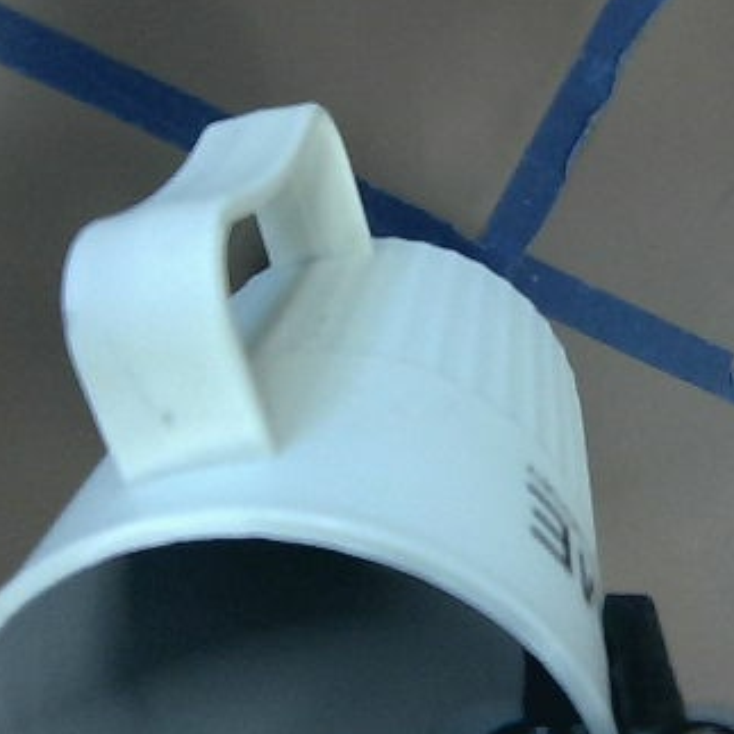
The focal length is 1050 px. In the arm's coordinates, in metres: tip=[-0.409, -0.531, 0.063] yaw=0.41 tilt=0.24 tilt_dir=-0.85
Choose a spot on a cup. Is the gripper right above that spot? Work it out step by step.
Cup: at (296, 512)
Spot straight below the gripper: (541, 464)
Gap right in the image ~ -0.037 m
Gap up in the image ~ 0.049 m (as if seen from straight overhead; perspective puts the point's pixel below the landing spot)
Image right, in the arm's axes = (cos(yaw), sin(yaw)) = (cos(0.41), sin(0.41)) = (0.917, 0.399)
Image up, in the arm's axes = (-sin(yaw), cos(yaw)) = (-0.399, 0.917)
Move = gap right * image right + gap up * image up = -0.037 * (0.917, 0.399) + 0.049 * (-0.399, 0.917) = (-0.053, 0.030) m
Target = tip + move = (-0.409, -0.531) + (-0.053, 0.030) = (-0.462, -0.501) m
Distance to move = sqrt((-0.053)**2 + 0.030**2) = 0.061 m
Lined up (within 0.02 m)? 0.061 >= 0.02, so no
